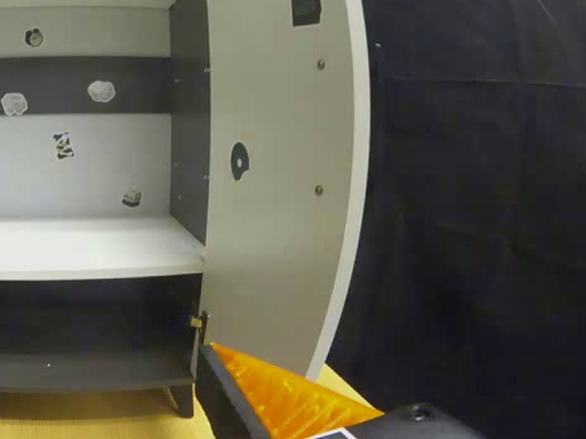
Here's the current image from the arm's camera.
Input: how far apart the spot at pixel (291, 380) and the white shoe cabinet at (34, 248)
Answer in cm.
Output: 47.0
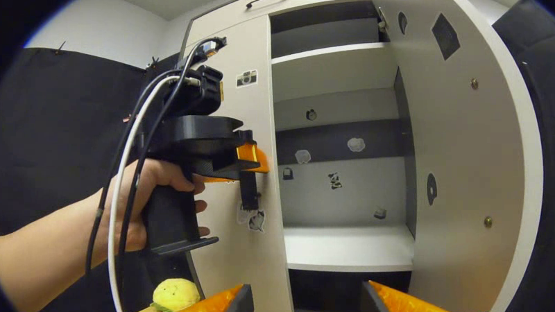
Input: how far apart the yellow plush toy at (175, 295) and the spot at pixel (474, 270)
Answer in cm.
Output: 79.9
